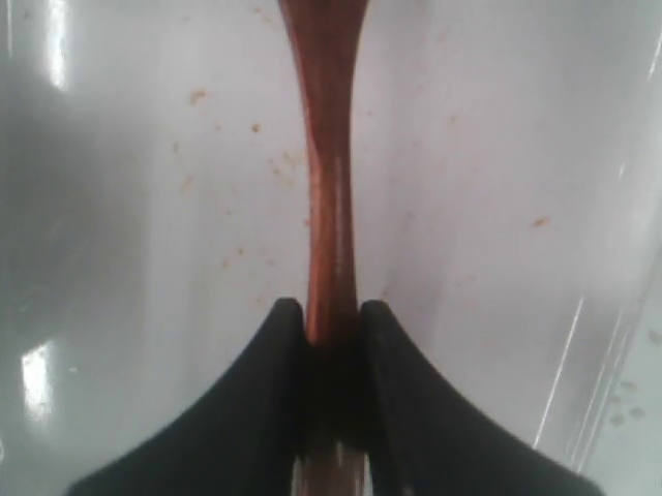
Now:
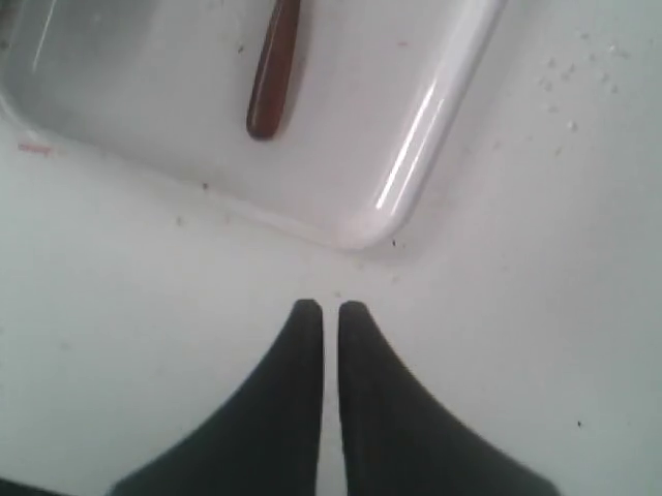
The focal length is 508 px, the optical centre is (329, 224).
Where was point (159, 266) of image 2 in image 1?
out of view
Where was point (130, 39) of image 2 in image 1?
[78, 300]
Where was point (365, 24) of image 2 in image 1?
[447, 150]
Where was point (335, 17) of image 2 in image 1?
[394, 156]
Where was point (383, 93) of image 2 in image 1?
[499, 248]
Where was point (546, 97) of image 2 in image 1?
out of view
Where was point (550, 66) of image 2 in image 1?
out of view
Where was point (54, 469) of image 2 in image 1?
out of view
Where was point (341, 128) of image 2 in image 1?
[443, 319]
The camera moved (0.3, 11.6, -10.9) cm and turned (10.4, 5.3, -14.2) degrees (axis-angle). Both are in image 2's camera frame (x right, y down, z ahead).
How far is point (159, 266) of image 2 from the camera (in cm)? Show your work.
Match in image 1: out of view, so can't triangulate
Estimated depth ~ 26.0 cm
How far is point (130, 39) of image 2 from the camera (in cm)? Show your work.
Match in image 1: (78, 300)
Lens distortion: small
With the camera's turn undone = (78, 300) rotated by (-10.4, -5.3, 14.2) degrees = (-17, 327)
Parallax in y = 327 - 39 = 288 px
Pixels from centre = 327 - 224 = 103 px
Depth = (focal length * move down - pixels from centre * move ahead) / parallax = (508 * 11.6 - 103 * (-10.9)) / 288 = (5892.8 - (-1122.7)) / 288 = 7015.5 / 288 = 24.4 cm
